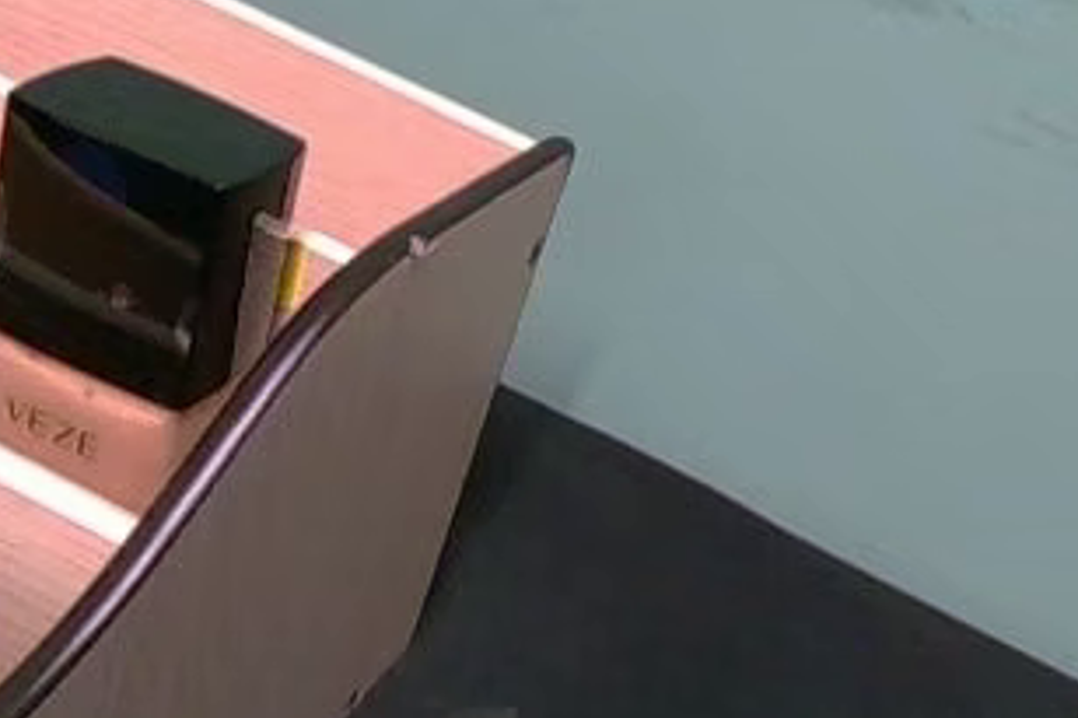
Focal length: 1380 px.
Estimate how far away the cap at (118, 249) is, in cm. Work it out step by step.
True span ≈ 4.6 cm
Edges: (78, 369), (174, 83)
Apparent span = √((174 - 78)² + (369 - 83)²) = 302 px
Distance from the camera = focal length · true span / apparent span = 1380 · 4.6 / 302 = 21.0 cm
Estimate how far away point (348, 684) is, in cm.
29.7
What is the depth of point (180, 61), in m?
0.289
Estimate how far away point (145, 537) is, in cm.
18.1
